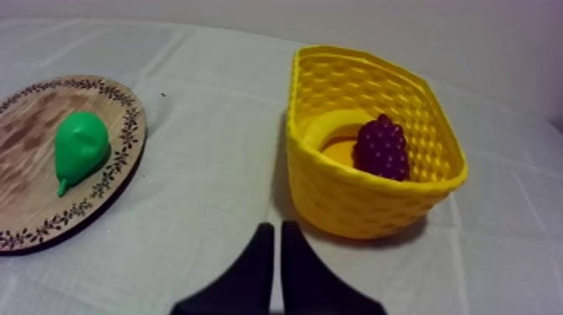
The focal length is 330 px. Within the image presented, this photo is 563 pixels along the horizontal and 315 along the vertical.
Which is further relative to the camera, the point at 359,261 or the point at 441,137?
the point at 441,137

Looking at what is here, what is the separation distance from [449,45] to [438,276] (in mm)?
491

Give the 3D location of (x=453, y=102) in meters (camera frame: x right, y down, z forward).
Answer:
(0.315, -0.109, 0.569)

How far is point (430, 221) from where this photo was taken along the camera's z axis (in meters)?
0.350

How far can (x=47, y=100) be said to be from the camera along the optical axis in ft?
1.229

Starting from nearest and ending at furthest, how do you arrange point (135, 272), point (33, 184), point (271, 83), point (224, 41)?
point (135, 272) < point (33, 184) < point (271, 83) < point (224, 41)

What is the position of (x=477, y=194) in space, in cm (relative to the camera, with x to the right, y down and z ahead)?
(26.0, 5.0, 39.8)

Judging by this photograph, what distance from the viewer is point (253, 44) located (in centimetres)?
57.5

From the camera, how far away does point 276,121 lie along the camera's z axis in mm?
425

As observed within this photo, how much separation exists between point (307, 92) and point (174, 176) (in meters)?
0.185

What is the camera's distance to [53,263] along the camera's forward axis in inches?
9.12

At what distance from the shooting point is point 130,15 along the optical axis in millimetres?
600

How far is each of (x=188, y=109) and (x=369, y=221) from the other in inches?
10.79

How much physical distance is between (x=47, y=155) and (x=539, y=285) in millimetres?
632

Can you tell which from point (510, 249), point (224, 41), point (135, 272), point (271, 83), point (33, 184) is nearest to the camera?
point (135, 272)

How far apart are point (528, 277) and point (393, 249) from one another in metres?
0.200

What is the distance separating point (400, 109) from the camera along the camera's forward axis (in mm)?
412

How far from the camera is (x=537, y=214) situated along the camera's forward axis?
1.287 feet

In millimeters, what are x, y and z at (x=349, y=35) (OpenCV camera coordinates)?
(116, -244, 606)

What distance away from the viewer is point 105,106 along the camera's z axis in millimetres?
380

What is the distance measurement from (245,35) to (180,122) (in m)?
0.288

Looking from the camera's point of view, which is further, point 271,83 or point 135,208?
point 271,83

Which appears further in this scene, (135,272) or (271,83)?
(271,83)
